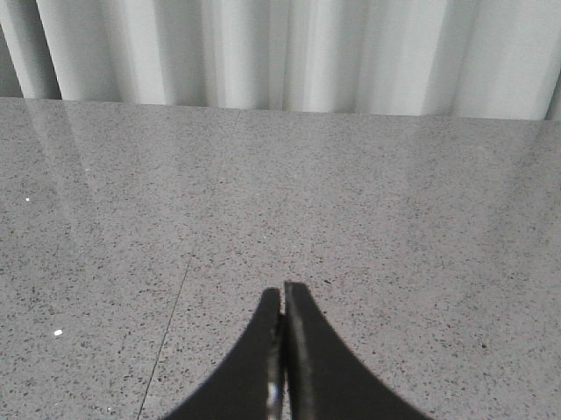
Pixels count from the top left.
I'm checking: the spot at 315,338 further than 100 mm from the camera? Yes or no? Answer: no
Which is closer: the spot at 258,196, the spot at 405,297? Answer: spot at 405,297
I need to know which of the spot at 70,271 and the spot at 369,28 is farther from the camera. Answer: spot at 369,28
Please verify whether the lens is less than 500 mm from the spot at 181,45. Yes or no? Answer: no
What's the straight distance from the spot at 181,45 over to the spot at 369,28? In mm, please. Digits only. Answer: 275
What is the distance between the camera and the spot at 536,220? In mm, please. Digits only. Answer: 456
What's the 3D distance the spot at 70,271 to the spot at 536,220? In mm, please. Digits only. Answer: 459
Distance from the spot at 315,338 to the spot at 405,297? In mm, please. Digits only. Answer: 300
